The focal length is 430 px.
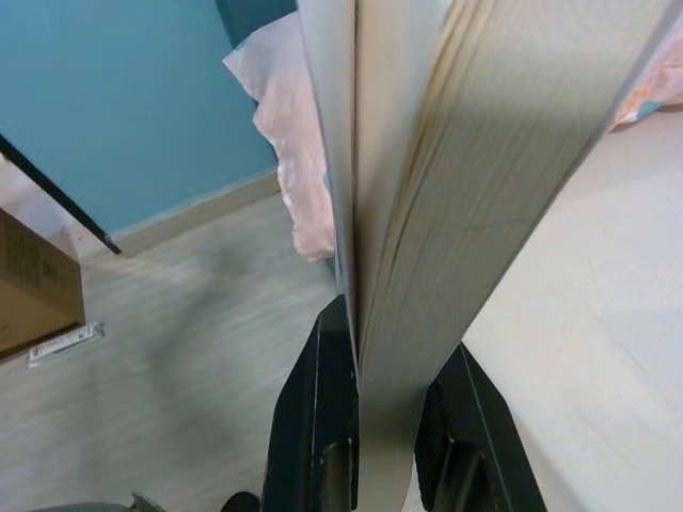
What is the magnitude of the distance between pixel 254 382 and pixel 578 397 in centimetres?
65.2

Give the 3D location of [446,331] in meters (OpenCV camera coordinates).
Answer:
(0.015, 0.011, 0.062)

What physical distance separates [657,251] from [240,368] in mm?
705

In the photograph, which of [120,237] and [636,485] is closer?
[636,485]

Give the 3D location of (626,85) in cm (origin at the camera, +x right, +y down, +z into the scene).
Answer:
(3.2, -1.9, 4.8)

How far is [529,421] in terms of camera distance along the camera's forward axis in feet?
0.898

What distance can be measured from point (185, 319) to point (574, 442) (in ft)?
2.612

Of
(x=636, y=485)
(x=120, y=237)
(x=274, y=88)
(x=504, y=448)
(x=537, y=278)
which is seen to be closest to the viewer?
(x=504, y=448)

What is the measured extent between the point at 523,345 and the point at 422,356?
0.269 meters

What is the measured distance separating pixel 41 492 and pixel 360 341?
3.270 ft

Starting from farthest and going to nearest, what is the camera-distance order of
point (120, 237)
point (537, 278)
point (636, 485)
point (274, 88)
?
point (120, 237) > point (274, 88) > point (537, 278) > point (636, 485)

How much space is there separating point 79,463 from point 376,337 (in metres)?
0.961

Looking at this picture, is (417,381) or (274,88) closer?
(417,381)

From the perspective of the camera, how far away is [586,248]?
34.5 cm

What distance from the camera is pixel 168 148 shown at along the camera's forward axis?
0.859 metres

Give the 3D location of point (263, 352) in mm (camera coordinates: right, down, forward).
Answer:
(-154, 192, 849)

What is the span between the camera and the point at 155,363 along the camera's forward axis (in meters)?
0.867

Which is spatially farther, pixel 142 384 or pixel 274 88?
pixel 142 384

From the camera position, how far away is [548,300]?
1.057 feet

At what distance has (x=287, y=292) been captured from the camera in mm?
909

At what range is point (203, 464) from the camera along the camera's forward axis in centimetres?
77.8

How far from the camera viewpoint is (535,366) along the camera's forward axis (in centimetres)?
29.3

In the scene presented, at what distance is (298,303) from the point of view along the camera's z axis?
0.891 m
